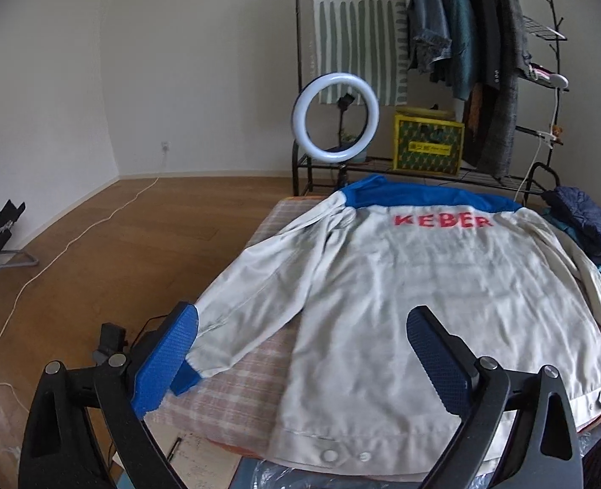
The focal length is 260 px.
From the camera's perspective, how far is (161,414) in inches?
10.19

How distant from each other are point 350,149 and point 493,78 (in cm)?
68.2

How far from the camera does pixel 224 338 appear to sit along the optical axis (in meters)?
0.350

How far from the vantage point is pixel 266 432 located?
233 mm

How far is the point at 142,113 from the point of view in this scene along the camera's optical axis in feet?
5.547

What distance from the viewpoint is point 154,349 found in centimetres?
7.6

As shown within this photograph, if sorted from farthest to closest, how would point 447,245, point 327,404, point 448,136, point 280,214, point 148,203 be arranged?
point 148,203, point 448,136, point 280,214, point 447,245, point 327,404

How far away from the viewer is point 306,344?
326mm

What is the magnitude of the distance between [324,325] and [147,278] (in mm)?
836

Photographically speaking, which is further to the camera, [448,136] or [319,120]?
[319,120]

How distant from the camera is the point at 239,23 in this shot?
3.926ft

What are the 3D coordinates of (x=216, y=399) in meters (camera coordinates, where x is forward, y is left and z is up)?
(0.269, 0.103, -0.192)

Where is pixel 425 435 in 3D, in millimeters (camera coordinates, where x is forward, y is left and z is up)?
(192, -128, -198)

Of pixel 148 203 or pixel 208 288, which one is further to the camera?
pixel 148 203

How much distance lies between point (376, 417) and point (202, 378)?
21.9 cm

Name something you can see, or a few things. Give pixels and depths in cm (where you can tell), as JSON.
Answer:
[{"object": "white cable", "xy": [65, 249]}, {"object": "bed", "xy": [235, 389], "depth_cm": 28.2}, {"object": "wood floor", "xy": [128, 237], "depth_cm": 115.4}]

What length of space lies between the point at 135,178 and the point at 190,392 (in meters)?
2.365

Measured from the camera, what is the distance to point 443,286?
1.231 feet
